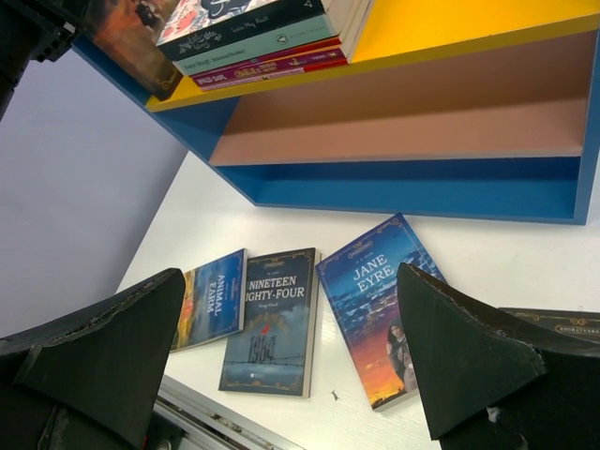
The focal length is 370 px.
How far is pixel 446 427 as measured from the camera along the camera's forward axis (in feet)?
0.324

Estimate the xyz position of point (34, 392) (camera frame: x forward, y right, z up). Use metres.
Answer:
(0.067, -0.049, -0.030)

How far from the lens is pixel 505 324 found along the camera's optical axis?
0.277ft

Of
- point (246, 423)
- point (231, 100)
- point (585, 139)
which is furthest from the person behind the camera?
point (231, 100)

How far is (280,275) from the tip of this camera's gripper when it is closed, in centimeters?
42.2

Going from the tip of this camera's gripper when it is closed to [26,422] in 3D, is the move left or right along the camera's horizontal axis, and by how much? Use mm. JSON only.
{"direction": "left", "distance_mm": 44}

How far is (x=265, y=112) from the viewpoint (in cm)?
57.0

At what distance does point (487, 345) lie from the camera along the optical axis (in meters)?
0.076

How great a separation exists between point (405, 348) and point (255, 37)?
35.8 centimetres

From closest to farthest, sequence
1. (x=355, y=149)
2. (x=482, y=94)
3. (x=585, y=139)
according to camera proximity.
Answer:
(x=585, y=139), (x=482, y=94), (x=355, y=149)

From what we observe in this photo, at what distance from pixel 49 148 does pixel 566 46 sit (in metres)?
0.821

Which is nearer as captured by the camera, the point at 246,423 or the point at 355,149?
the point at 355,149

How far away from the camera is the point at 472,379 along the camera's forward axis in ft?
0.275

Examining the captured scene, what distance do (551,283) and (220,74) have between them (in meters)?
0.423

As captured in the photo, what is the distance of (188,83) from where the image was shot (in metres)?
0.458

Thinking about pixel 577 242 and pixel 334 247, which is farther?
pixel 334 247

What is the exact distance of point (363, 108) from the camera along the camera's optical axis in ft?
1.547

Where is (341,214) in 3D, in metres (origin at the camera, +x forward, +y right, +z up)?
(0.590, 0.063, 0.022)

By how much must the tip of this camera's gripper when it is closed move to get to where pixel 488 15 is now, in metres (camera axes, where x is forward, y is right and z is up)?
(0.111, 0.138, 0.170)

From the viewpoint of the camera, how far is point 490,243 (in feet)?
1.496

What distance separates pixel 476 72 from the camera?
40.9cm

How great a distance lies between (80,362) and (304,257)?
1.586 ft

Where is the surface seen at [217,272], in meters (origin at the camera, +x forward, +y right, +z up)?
(0.637, -0.144, -0.076)

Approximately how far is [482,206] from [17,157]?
775 mm

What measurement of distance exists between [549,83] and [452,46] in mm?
162

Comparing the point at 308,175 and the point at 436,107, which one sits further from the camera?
the point at 308,175

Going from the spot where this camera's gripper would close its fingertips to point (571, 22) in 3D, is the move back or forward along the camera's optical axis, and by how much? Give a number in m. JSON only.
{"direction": "forward", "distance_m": 0.081}
